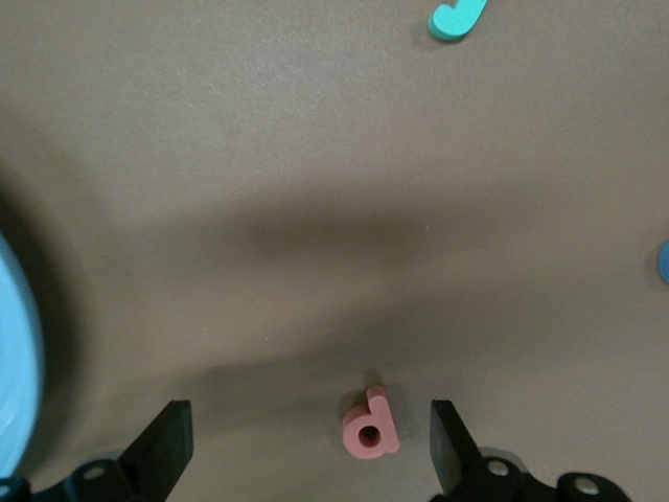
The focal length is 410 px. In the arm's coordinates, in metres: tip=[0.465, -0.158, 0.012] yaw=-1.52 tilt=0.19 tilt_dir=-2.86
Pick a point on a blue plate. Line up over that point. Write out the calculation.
Blue plate: pixel (22, 360)
Going straight down, the gripper lands at: (312, 380)
Gap right in the image ≈ -0.105 m
Gap up in the image ≈ 0.030 m
Image right, in the arm's axes = (cos(yaw), sin(yaw)) = (cos(-1.52), sin(-1.52)) = (0.051, -0.999)
Image up, in the arm's axes = (-sin(yaw), cos(yaw)) = (0.999, 0.051)
Move = gap right · image right + gap up · image up = -0.105 · (0.051, -0.999) + 0.030 · (0.999, 0.051) = (0.025, 0.106) m
Goal = tip + move = (0.465, -0.158) + (0.025, 0.106) = (0.490, -0.052) m
Length of the move = √(0.025² + 0.106²) = 0.109 m
Lined up to begin with (within 0.02 m)? 0.109 ≥ 0.02, so no
